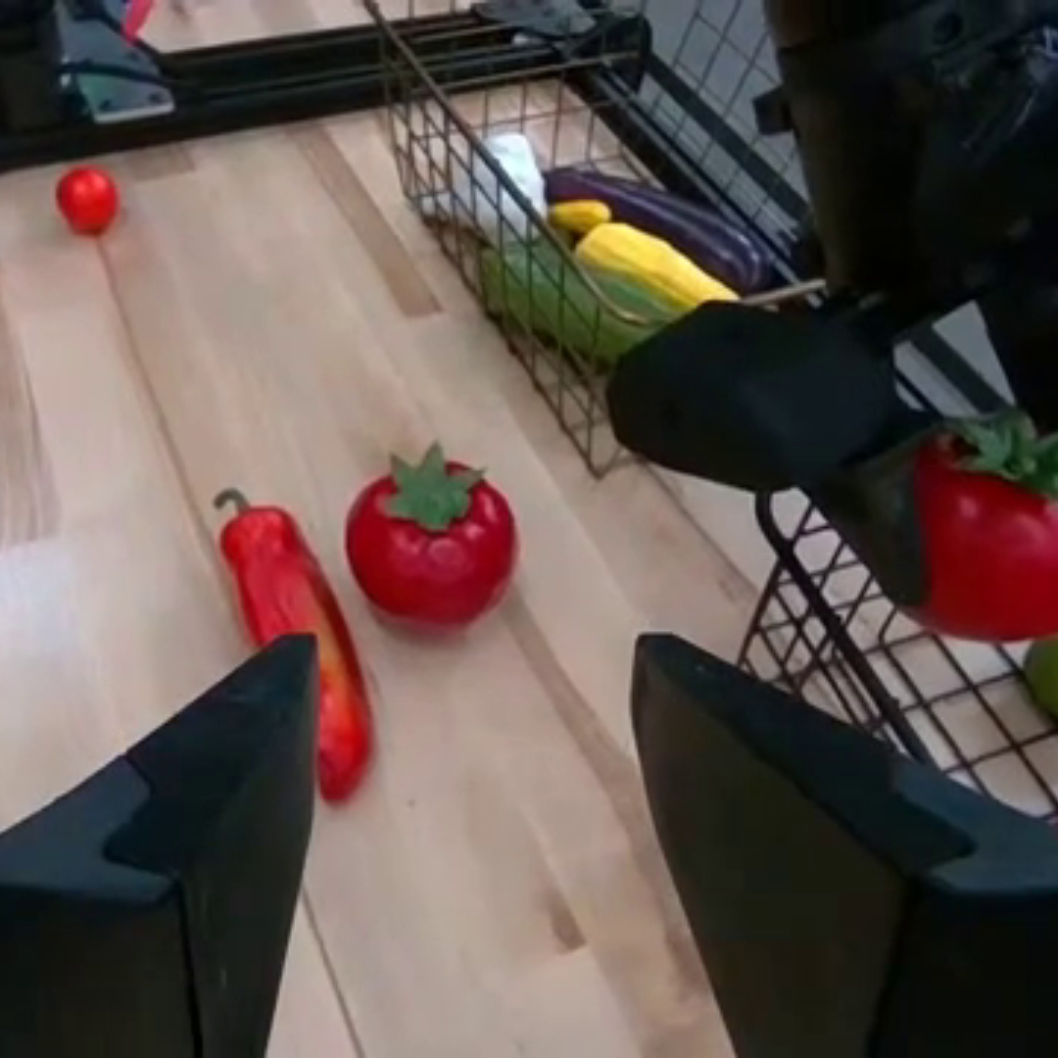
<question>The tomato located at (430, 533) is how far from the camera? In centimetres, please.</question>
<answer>Roughly 36.2cm</answer>
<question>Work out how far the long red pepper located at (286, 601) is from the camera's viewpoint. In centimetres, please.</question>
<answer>Roughly 37.1cm</answer>
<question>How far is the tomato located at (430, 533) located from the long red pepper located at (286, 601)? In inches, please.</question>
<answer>Roughly 2.4in</answer>
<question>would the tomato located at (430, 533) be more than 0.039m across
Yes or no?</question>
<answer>Yes</answer>
